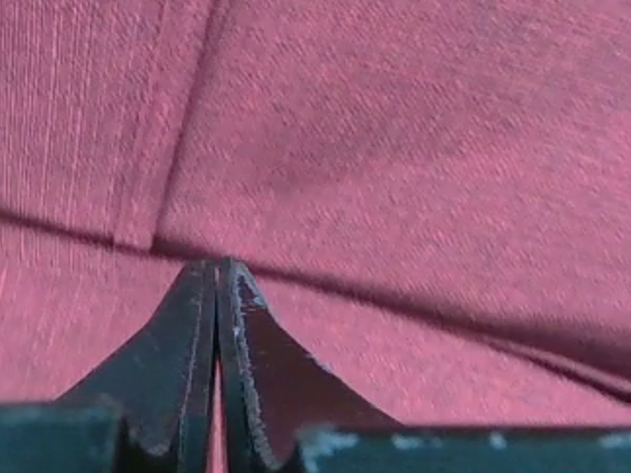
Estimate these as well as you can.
What's the 3D distance point (358, 255) to point (610, 200)? 5.6cm
Estimate depth: point (430, 266). 18.4cm
Need the farther of point (14, 172) and point (610, 200) from the camera. Point (610, 200)
Which one is closer to the lens, point (196, 83) or point (358, 255), in this image? Point (196, 83)
Give the depth of point (346, 30) relative to the camera. 13.9cm
